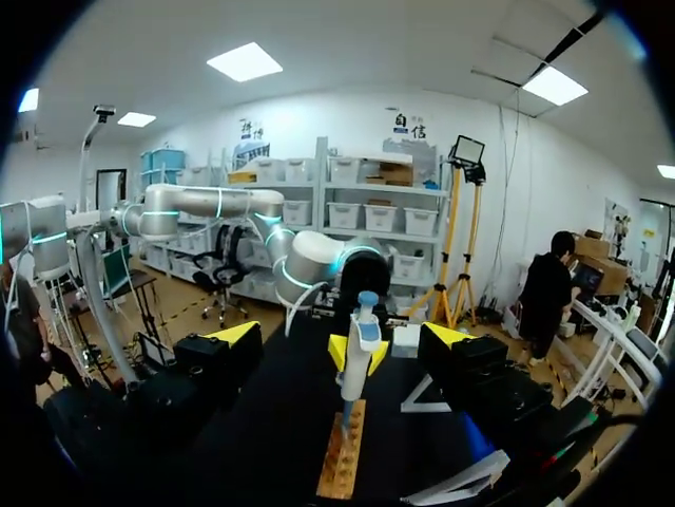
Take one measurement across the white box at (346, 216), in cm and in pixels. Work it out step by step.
True size ≈ 25.4 cm
Opposite edges: (329, 216), (358, 216)
Size in pixels = 358 − 329 = 29 px
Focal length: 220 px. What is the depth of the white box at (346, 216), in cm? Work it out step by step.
Distance from the camera = focal length × true size ÷ size in pixels = 220 × 25.4 ÷ 29 = 192.7 cm
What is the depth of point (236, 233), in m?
1.969
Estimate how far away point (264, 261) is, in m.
2.229
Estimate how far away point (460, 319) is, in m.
2.173
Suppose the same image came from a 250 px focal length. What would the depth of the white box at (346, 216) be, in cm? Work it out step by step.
Distance from the camera = focal length × true size ÷ size in pixels = 250 × 25.4 ÷ 29 = 219.0 cm
